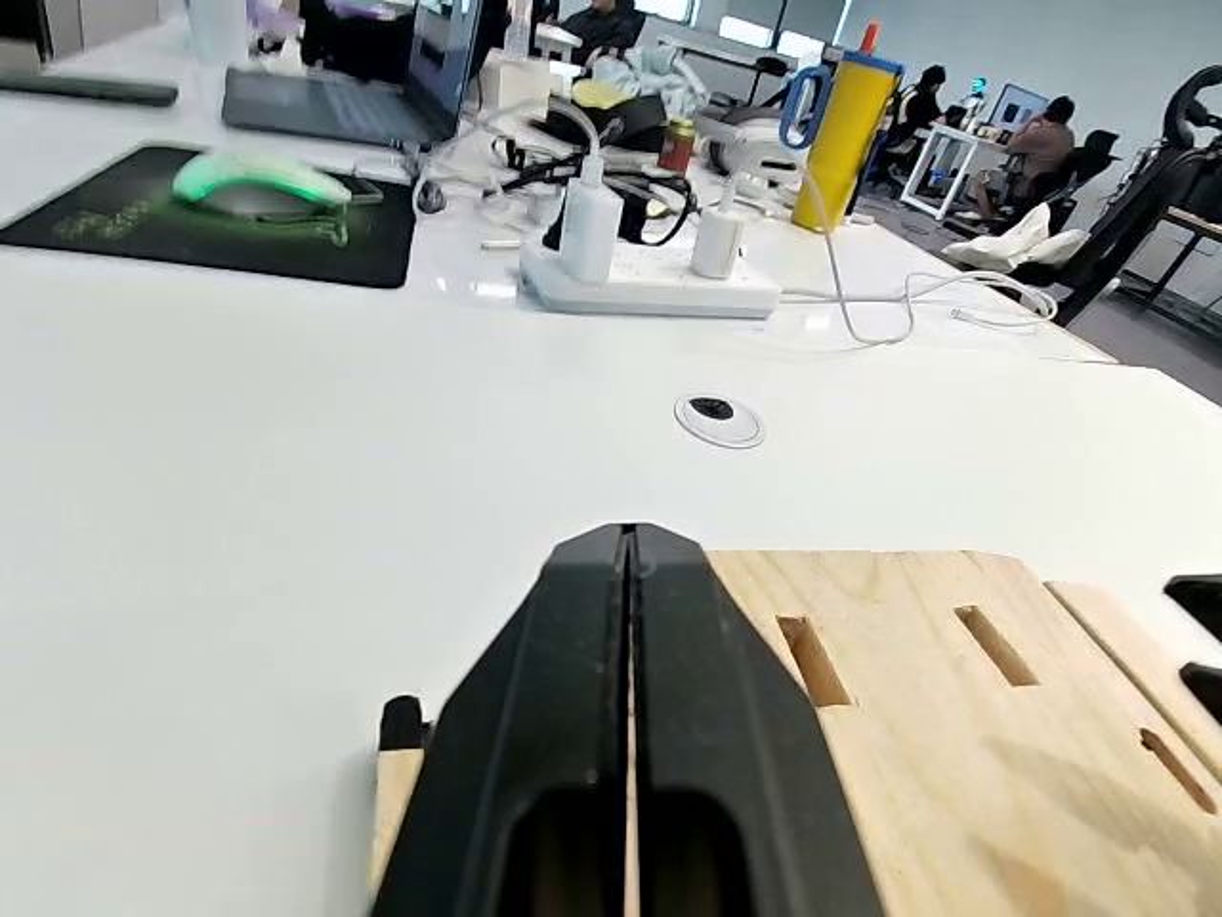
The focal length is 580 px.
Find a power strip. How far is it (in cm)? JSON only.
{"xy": [652, 281], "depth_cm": 45.9}
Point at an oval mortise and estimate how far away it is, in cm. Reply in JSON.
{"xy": [995, 644], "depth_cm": 22.9}
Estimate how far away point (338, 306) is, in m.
0.376
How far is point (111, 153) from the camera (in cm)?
50.3
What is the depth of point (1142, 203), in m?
1.261
